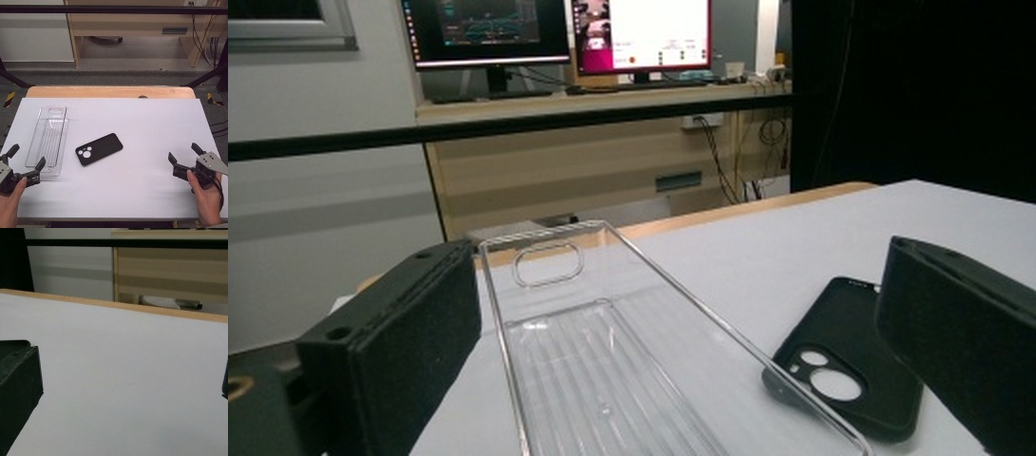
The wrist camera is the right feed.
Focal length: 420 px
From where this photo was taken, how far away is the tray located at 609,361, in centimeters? about 28.2 centimeters
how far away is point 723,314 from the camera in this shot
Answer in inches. about 13.1 inches
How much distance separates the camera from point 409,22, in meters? about 1.498 meters
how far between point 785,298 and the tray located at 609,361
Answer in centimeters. about 16.4 centimeters
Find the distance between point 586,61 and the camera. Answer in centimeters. about 178.2 centimeters
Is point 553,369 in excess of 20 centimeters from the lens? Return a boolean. true
